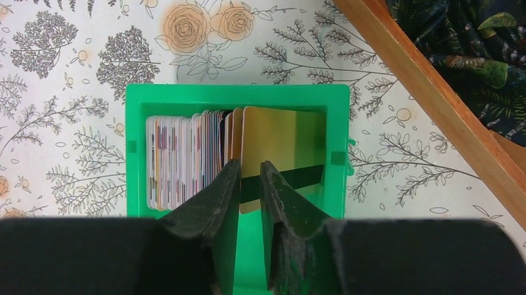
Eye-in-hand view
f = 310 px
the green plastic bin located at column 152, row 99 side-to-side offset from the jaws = Left by 5 cm.
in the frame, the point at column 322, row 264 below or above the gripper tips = Below.
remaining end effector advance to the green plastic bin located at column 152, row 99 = 4 cm.
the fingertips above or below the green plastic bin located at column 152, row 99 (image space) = Below.
